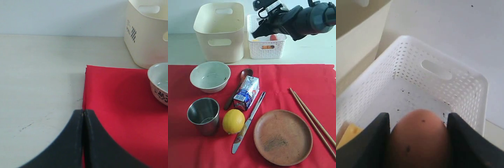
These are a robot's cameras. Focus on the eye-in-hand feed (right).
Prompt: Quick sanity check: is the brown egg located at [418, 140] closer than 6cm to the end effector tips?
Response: Yes.

